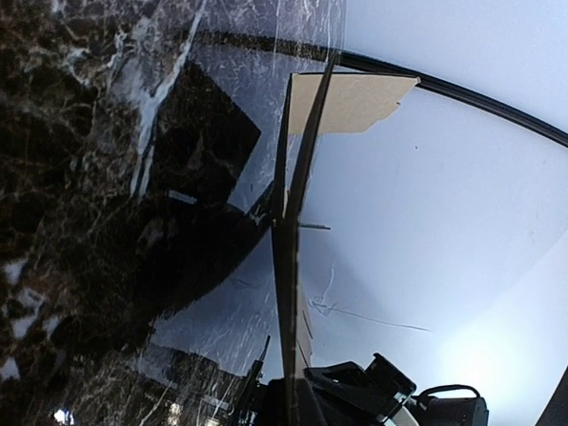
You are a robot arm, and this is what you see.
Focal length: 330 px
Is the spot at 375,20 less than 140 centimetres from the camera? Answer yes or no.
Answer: Yes.
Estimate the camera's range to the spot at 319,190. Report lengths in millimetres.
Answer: 777 millimetres.
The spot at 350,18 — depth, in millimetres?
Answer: 575 millimetres.
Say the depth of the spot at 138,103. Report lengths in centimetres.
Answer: 7.7 centimetres.
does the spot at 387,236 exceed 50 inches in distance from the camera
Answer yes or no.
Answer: No.
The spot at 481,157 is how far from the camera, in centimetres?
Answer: 72.5 centimetres.
